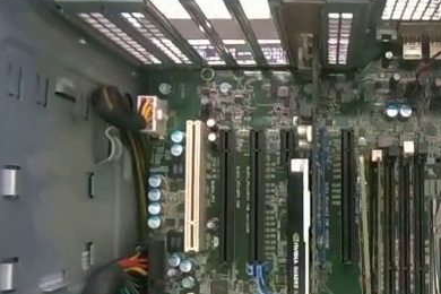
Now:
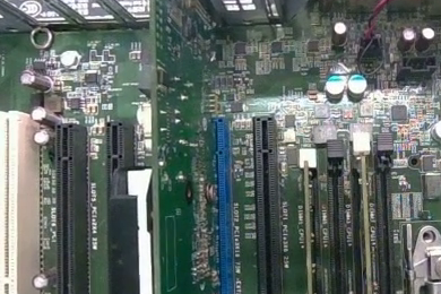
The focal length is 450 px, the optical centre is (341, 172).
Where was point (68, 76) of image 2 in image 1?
[223, 98]
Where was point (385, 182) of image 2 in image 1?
[420, 172]
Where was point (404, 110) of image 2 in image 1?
[433, 127]
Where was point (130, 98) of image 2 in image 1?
[262, 114]
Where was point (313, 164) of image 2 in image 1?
[380, 159]
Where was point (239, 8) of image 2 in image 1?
[336, 62]
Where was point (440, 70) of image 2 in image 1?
out of view
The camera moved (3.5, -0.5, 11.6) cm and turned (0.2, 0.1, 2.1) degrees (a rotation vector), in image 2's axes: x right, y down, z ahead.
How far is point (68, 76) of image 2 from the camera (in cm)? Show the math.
Match in image 1: (223, 98)
Lens distortion: small
Without the rotation = (223, 98) rotated by (-0.2, -0.1, -2.1) degrees = (220, 104)
Parallax in x = 220 - 68 = 152 px
Pixels from centre = 220 - 341 = -121 px
Depth = (focal length · move right - pixels from centre · move ahead) / parallax = (450 · 3.5 - (-121) · 11.6) / 152 = (1575 - (-1403.6)) / 152 = 2978.6 / 152 = 19.6 cm
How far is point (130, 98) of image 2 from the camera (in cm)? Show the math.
Match in image 1: (262, 114)
Lens distortion: small
Without the rotation = (262, 114) rotated by (-0.2, -0.1, -2.1) degrees = (259, 119)
Parallax in x = 259 - 130 = 129 px
Pixels from centre = 259 - 341 = -82 px
Depth = (focal length · move right - pixels from centre · move ahead) / parallax = (450 · 3.5 - (-82) · 11.6) / 129 = (1575 - (-951.2)) / 129 = 2526.2 / 129 = 19.6 cm
